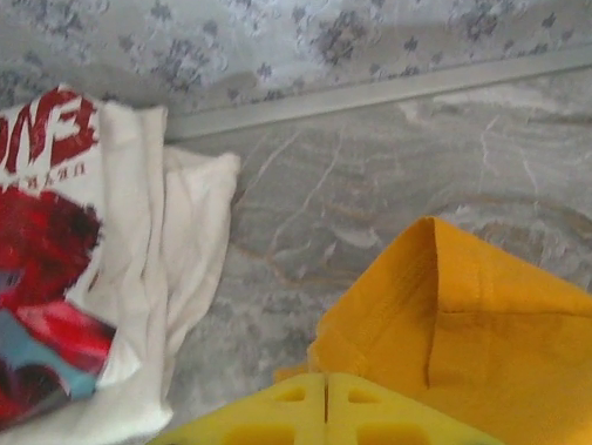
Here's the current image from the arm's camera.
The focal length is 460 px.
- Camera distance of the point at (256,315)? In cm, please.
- 28.2 cm
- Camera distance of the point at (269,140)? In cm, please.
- 34.0 cm
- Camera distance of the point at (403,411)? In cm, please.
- 7.2 cm
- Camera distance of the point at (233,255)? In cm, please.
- 30.0 cm
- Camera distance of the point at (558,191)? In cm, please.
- 30.6 cm
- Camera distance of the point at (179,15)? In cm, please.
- 29.6 cm
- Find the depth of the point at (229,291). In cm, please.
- 29.0 cm
